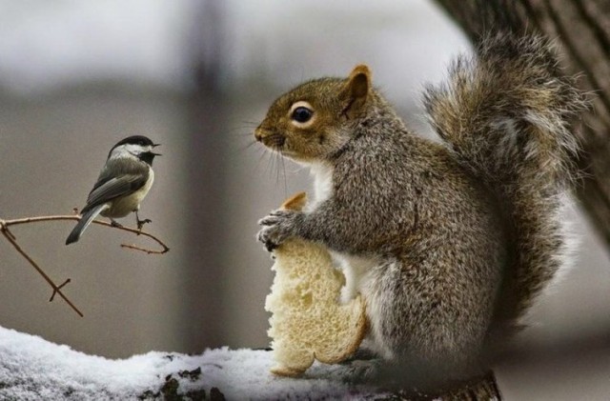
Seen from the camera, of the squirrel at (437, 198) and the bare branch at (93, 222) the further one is the squirrel.
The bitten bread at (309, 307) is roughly 0.06m across.
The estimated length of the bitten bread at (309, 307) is 0.10m.
